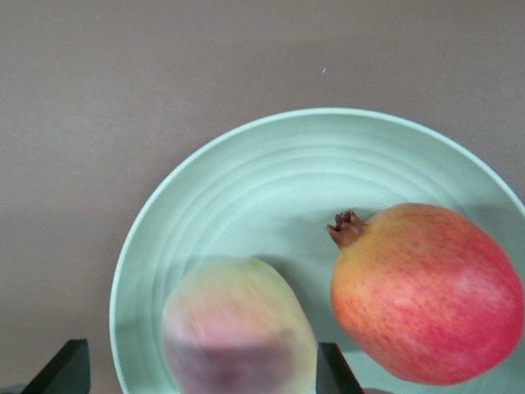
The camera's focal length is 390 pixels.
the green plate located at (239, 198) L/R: right
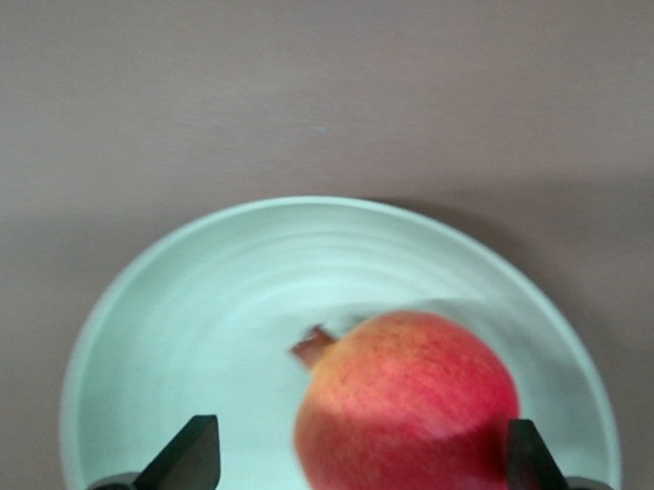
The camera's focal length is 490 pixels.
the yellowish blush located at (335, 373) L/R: left
